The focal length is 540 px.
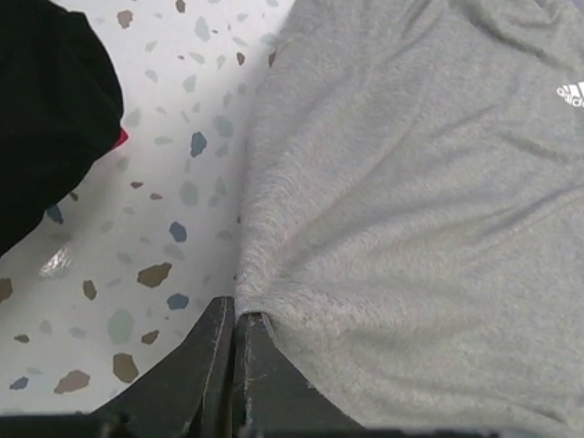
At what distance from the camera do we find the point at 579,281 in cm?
55.7

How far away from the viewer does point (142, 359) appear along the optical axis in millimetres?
360

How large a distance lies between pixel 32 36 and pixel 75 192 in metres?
0.114

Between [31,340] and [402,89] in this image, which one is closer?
[31,340]

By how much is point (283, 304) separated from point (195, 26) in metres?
0.241

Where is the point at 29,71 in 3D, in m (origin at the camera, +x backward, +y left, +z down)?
(-0.283, 0.141, -0.079)

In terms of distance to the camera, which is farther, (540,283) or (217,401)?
(540,283)

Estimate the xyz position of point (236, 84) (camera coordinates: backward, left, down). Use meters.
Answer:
(-0.451, 0.047, -0.112)

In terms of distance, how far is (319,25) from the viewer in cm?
50.5

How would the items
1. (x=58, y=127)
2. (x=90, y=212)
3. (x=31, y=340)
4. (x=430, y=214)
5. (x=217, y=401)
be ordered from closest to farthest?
(x=217, y=401), (x=58, y=127), (x=31, y=340), (x=90, y=212), (x=430, y=214)

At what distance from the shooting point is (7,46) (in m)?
0.287

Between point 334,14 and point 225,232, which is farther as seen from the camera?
point 334,14

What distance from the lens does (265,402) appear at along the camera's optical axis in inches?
3.21

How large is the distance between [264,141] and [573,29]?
44.7cm

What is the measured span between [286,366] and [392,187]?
1.332 ft

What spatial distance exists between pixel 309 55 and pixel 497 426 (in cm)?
36.7

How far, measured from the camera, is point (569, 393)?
0.509m

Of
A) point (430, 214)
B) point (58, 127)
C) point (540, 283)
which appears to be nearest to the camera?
point (58, 127)

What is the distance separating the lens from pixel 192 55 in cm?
44.0

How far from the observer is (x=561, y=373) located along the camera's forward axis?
510 millimetres

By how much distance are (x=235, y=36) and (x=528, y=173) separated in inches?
13.01

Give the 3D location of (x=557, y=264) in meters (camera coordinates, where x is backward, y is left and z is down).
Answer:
(-0.551, -0.266, 0.046)

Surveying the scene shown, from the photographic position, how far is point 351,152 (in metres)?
0.481
